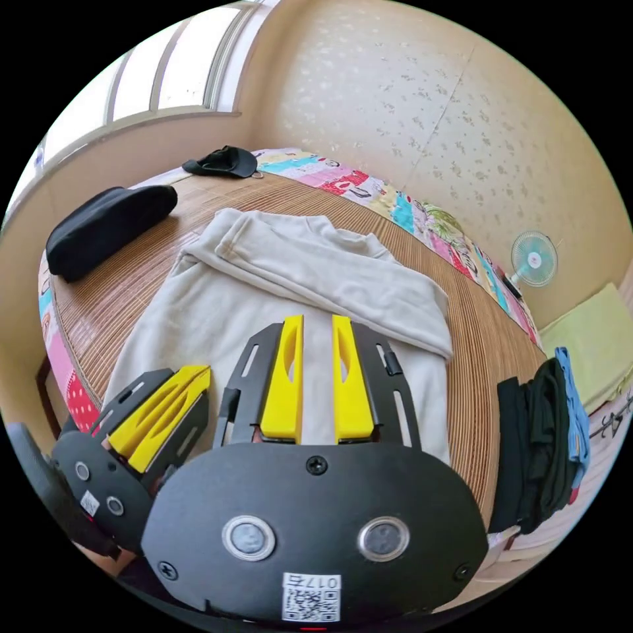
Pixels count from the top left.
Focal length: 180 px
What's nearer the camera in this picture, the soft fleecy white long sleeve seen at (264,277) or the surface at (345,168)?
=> the soft fleecy white long sleeve seen at (264,277)
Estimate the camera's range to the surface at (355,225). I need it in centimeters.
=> 53.3 centimeters
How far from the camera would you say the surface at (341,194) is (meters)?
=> 0.689 meters
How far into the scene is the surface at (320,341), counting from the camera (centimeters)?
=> 25.7 centimeters
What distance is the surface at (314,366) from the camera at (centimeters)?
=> 23.4 centimeters
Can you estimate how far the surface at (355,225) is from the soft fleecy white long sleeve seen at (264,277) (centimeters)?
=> 40.8 centimeters
